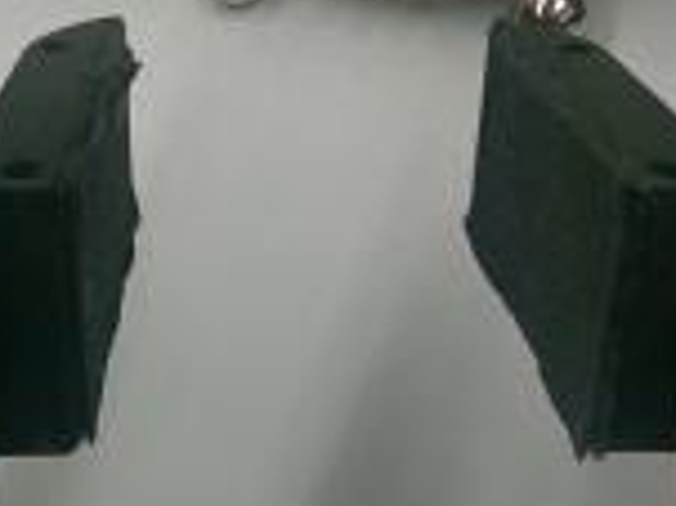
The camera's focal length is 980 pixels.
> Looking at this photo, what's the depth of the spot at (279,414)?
About 14.3 cm from the camera.
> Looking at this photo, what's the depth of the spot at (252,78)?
About 17.0 cm from the camera.
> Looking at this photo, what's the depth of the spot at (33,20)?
About 18.3 cm from the camera.
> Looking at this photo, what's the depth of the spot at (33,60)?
About 9.6 cm from the camera.
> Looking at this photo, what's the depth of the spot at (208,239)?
About 15.7 cm from the camera.
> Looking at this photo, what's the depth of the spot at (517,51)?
About 10.0 cm from the camera.
